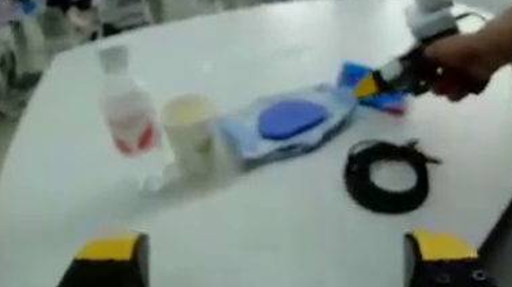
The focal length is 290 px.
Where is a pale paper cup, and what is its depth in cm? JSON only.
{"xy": [188, 116], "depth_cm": 31.2}
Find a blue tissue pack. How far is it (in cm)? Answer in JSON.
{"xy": [240, 127], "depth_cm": 40.3}
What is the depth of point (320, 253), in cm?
24.7
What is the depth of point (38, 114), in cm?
48.5
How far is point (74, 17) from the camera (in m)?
1.83
